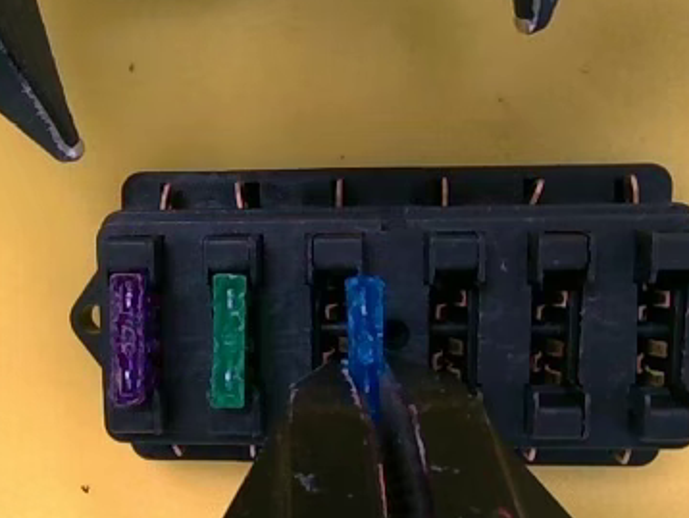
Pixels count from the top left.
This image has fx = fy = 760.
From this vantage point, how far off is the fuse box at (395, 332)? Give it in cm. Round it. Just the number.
11
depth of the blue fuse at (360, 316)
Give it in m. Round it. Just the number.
0.11
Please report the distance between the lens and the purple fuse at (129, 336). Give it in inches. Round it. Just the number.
4
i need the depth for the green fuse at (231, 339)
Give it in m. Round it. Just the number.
0.11
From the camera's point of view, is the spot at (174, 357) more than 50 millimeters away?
yes
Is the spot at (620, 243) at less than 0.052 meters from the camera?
no
